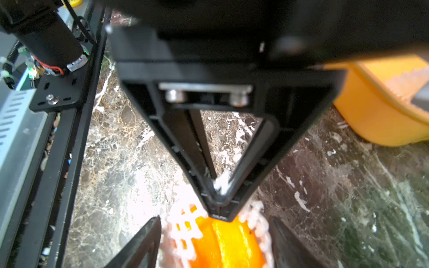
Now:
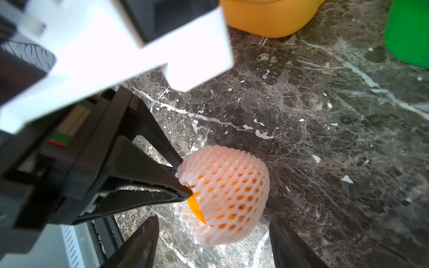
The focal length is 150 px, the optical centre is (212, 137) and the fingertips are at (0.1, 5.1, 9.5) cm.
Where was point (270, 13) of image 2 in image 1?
[377, 114]
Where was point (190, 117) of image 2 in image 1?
[239, 124]
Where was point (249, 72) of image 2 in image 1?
[317, 138]
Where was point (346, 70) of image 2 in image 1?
[401, 211]
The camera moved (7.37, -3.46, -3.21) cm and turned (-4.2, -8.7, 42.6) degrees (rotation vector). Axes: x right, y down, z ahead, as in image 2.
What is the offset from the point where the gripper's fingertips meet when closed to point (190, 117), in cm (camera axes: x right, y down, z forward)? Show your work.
Same point in image 1: (239, 124)
Lens distortion: small
Corrected for the turn = (239, 124) rotated by (4.2, 8.7, -42.6) degrees = (241, 89)
Disparity in x = 241 - 190 = 51 px
Pixels from centre = 241 - 212 = 29 px
Depth = (focal length * move right - pixels from centre * move ahead) / disparity = (150 * 7.37 - 29 * (-3.21)) / 51 = (1105.5 - (-93.09)) / 51 = 1198.59 / 51 = 23.5 cm
Right of the camera ≈ -3.4 cm
Down from the camera ≈ -2.9 cm
From the fingertips = (right, down, depth) - fingertips = (-3.4, -2.9, 23.5) - (0.1, 5.1, 9.5) = (-3.5, -8.0, 14.0) cm
Would closing now pinch that exact spot? no
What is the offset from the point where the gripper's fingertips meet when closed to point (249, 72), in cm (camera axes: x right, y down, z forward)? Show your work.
Same point in image 1: (317, 138)
Lens distortion: small
Corrected for the turn = (317, 138) rotated by (4.2, 8.7, -42.6) degrees = (319, 37)
Disparity in x = 319 - 249 = 70 px
Pixels from centre = 319 - 212 = 107 px
Depth = (focal length * move right - pixels from centre * move ahead) / disparity = (150 * 7.37 - 107 * (-3.21)) / 70 = (1105.5 - (-343.47)) / 70 = 1448.97 / 70 = 20.7 cm
Right of the camera ≈ 5.1 cm
Down from the camera ≈ -8.3 cm
From the fingertips = (right, down, depth) - fingertips = (5.1, -8.3, 20.7) - (0.1, 5.1, 9.5) = (5.0, -13.4, 11.2) cm
Would closing now pinch that exact spot? no
